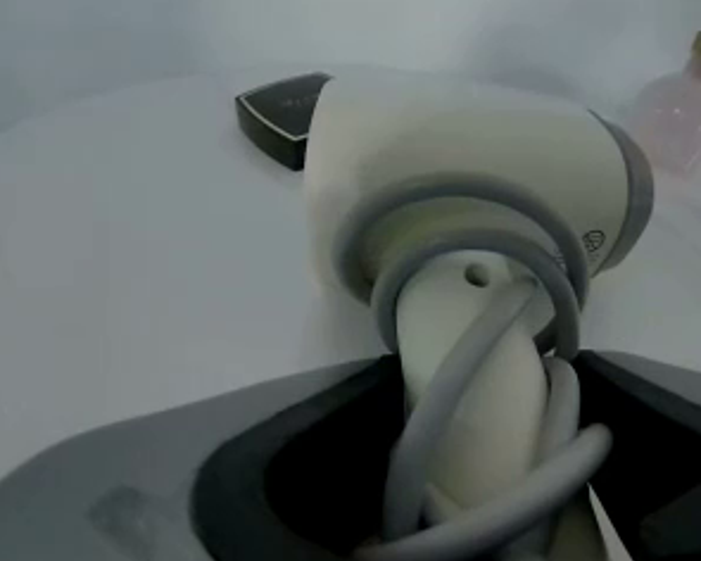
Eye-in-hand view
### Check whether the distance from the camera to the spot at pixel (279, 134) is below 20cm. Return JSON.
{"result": true}

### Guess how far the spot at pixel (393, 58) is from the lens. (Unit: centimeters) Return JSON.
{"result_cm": 29.9}

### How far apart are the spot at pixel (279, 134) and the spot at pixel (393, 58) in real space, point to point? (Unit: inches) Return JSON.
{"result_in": 7.9}

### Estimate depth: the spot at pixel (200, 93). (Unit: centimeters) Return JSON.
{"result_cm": 23.6}

